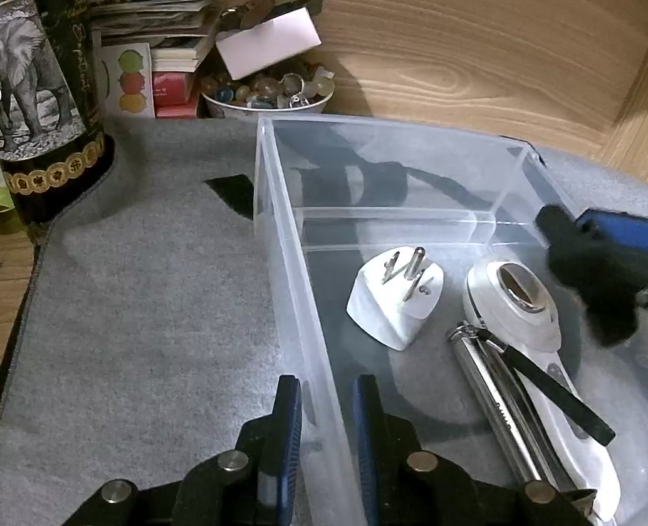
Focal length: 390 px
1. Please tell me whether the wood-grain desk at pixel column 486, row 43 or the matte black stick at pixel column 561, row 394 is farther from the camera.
wood-grain desk
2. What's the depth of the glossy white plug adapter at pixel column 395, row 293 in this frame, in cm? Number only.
16
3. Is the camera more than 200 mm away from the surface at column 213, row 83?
Yes.
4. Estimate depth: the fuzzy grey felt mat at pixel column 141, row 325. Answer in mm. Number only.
165
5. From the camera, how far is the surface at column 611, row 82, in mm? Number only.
350
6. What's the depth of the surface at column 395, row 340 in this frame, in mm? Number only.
170
